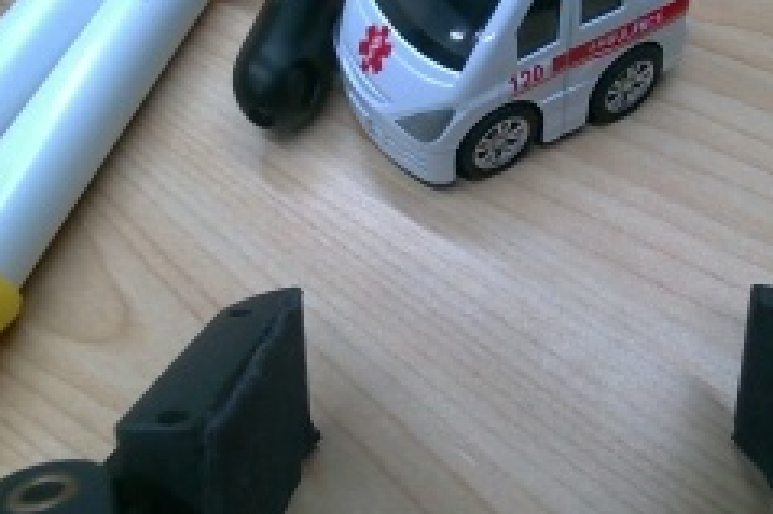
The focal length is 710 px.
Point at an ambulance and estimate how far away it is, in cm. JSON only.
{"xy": [515, 14], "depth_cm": 10.6}
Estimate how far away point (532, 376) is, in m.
0.111
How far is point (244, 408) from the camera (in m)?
0.068
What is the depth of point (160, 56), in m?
0.137
